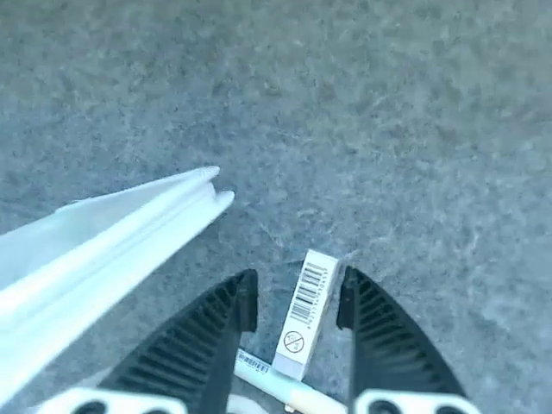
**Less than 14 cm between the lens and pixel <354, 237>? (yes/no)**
no

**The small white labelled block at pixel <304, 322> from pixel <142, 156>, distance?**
roughly 13.9 cm

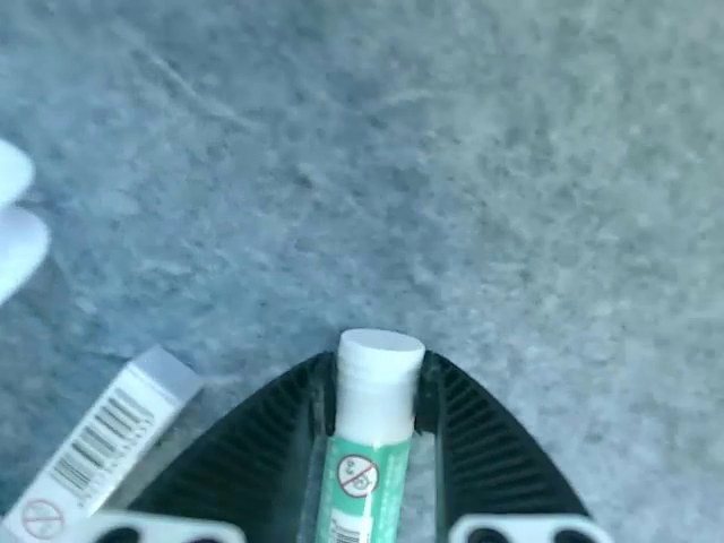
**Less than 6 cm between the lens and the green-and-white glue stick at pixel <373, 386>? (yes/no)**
no

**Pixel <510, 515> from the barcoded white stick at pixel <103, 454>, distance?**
roughly 9.0 cm

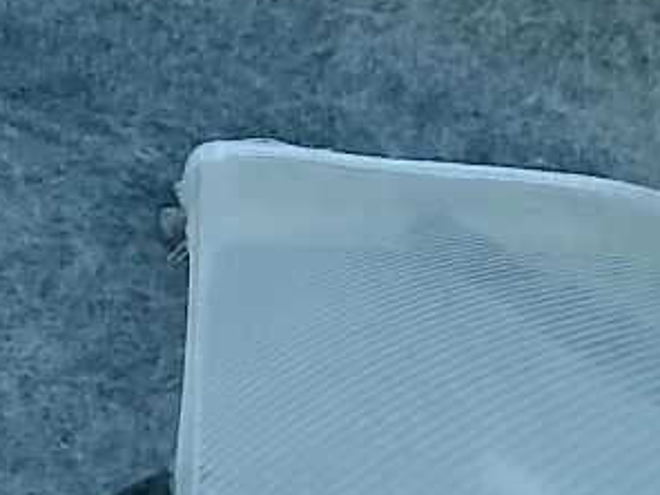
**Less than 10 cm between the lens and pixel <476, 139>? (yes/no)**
no

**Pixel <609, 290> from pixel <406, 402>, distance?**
roughly 6.6 cm

